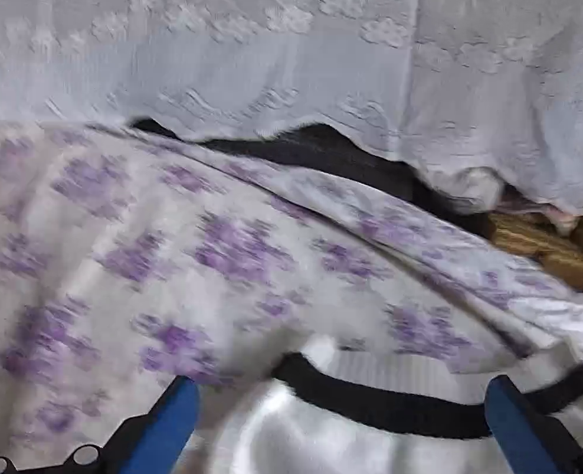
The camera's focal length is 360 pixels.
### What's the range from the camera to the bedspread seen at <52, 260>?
8.4 inches

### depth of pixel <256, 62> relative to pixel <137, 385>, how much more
8.9 inches

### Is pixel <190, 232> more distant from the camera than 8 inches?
yes

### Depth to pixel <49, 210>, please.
9.8 inches

